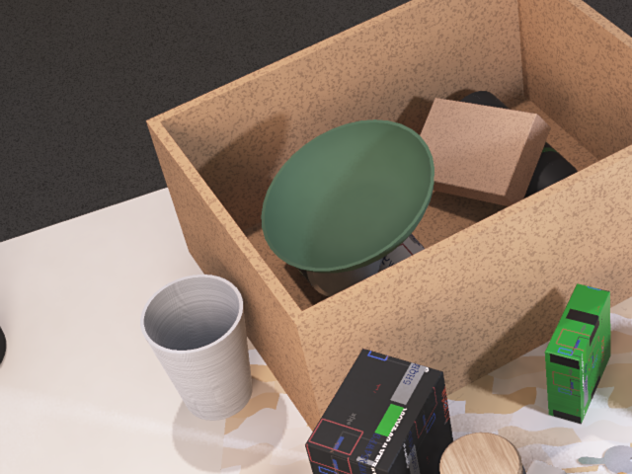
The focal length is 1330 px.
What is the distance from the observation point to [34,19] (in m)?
3.129

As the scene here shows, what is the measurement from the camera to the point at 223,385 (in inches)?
44.12

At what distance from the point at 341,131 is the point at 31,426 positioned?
0.382 m

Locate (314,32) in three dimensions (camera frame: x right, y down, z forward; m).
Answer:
(-0.003, -0.450, 2.912)

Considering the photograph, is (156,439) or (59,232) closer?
(156,439)

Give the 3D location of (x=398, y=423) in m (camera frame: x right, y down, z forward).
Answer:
(0.057, 0.129, 0.920)

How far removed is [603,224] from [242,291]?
1.015 ft

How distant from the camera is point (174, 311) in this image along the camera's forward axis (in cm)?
114.7

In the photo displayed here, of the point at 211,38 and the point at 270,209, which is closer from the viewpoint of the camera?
the point at 270,209

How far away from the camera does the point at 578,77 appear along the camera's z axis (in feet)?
4.165

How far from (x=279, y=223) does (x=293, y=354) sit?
5.47 inches

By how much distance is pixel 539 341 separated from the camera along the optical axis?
45.42 inches

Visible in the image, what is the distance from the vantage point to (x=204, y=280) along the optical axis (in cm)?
113.5

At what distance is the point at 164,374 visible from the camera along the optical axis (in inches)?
47.44

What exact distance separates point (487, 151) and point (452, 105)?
0.229 ft

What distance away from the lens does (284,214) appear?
1151 mm

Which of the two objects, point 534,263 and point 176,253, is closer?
point 534,263
